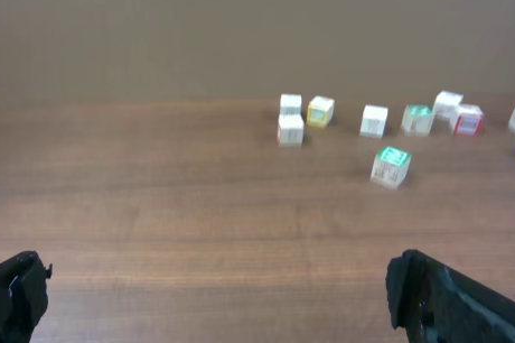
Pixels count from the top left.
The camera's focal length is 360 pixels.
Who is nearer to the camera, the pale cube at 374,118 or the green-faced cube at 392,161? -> the green-faced cube
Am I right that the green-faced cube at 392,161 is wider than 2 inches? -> no
